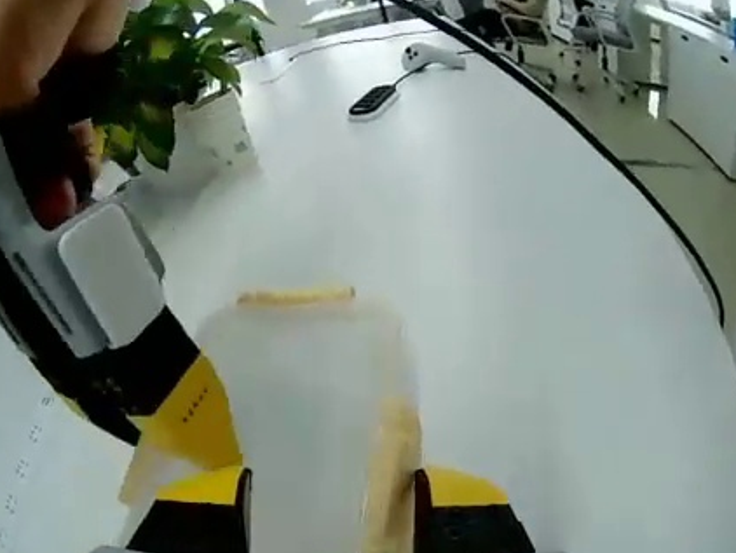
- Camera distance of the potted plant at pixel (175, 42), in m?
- 0.341m.
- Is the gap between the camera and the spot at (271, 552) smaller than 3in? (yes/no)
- No.
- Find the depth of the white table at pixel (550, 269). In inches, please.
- Looks like 9.7in.
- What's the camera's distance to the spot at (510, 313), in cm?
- I'd say 22.9cm.
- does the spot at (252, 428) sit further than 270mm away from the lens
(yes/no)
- No.
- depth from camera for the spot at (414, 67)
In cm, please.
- It's roughly 65.9cm from the lens.
